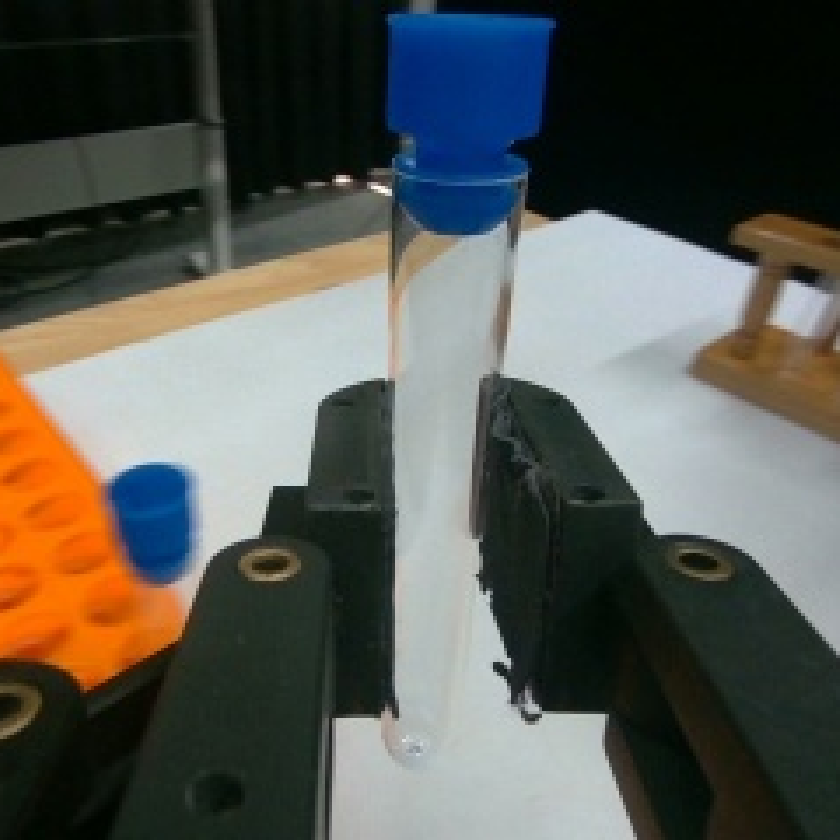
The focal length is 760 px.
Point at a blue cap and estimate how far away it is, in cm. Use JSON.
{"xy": [148, 498], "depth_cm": 14.0}
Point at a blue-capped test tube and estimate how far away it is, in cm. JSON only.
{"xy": [467, 61], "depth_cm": 6.2}
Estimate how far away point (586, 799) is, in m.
0.215
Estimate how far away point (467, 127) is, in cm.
6.4
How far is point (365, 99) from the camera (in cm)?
243.8
